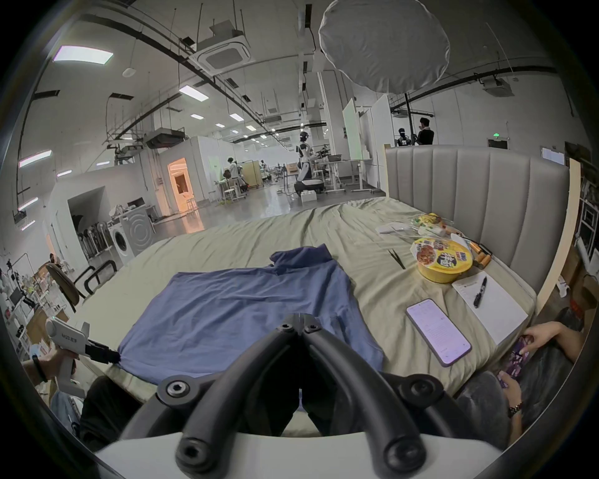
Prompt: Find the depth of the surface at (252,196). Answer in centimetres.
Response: 577 cm

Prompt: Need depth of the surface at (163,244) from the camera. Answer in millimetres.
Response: 1113 mm

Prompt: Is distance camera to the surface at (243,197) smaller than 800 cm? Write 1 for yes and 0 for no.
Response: 1

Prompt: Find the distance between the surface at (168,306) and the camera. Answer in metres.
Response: 0.44 m

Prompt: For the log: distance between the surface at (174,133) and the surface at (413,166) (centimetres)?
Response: 788 cm

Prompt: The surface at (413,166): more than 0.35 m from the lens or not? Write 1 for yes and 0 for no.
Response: 1

